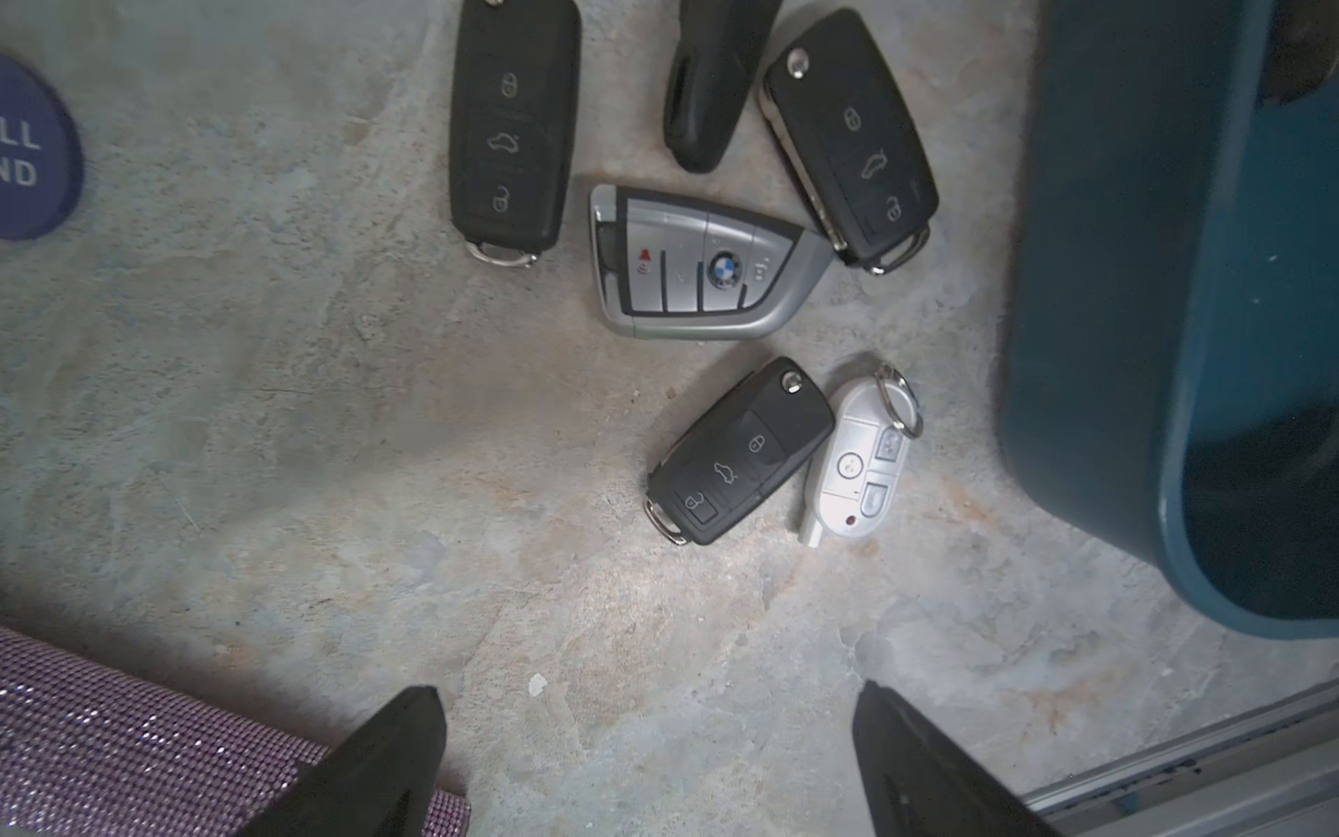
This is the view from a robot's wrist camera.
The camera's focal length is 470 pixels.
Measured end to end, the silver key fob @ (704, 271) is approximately 68 millimetres.
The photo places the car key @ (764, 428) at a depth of 150 millimetres.
